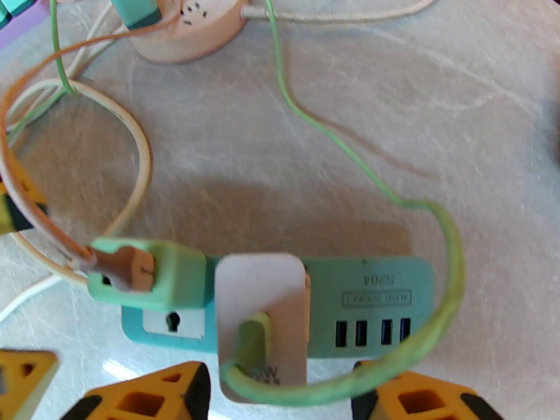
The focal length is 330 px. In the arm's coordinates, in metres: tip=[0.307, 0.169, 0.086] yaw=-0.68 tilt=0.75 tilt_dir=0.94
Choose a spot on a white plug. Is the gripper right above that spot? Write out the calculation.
White plug: pixel (262, 298)
Spot straight below the gripper: (280, 366)
Error right in the picture ≈ -0.005 m
Error up in the picture ≈ 0.022 m
Picture right, in the arm's axes = (cos(yaw), sin(yaw)) = (cos(-0.68), sin(-0.68)) = (0.778, -0.629)
Picture up, in the arm's axes = (-sin(yaw), cos(yaw)) = (0.629, 0.778)
Move = error right × picture right + error up × picture up = -0.005 × (0.778, -0.629) + 0.022 × (0.629, 0.778) = (0.010, 0.020) m
Goal = tip + move = (0.307, 0.169) + (0.010, 0.020) = (0.317, 0.189) m
Length of the move = √(0.010² + 0.020²) = 0.022 m
Lined up (within 0.02 m)? 0.022 ≥ 0.02, so no
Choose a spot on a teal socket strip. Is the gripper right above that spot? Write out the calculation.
Teal socket strip: pixel (370, 287)
Spot straight below the gripper: (280, 366)
Error right in the picture ≈ 0.041 m
Error up in the picture ≈ 0.024 m
Picture right, in the arm's axes = (cos(yaw), sin(yaw)) = (cos(-0.68), sin(-0.68)) = (0.778, -0.629)
Picture up, in the arm's axes = (-sin(yaw), cos(yaw)) = (0.629, 0.778)
Move = error right × picture right + error up × picture up = 0.041 × (0.778, -0.629) + 0.024 × (0.629, 0.778) = (0.047, -0.007) m
Goal = tip + move = (0.307, 0.169) + (0.047, -0.007) = (0.354, 0.162) m
Length of the move = √(0.047² + (-0.007)²) = 0.048 m
Lined up (within 0.02 m)? 0.048 ≥ 0.02, so no
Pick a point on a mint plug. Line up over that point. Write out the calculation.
Mint plug: pixel (181, 273)
Spot straight below the gripper: (280, 366)
Error right in the picture ≈ -0.035 m
Error up in the picture ≈ 0.030 m
Picture right, in the arm's axes = (cos(yaw), sin(yaw)) = (cos(-0.68), sin(-0.68)) = (0.778, -0.629)
Picture up, in the arm's axes = (-sin(yaw), cos(yaw)) = (0.629, 0.778)
Move = error right × picture right + error up × picture up = -0.035 × (0.778, -0.629) + 0.030 × (0.629, 0.778) = (-0.008, 0.045) m
Goal = tip + move = (0.307, 0.169) + (-0.008, 0.045) = (0.299, 0.214) m
Length of the move = √((-0.008)² + 0.045²) = 0.046 m
Lined up before moving (within 0.02 m)? 0.046 ≥ 0.02, so no
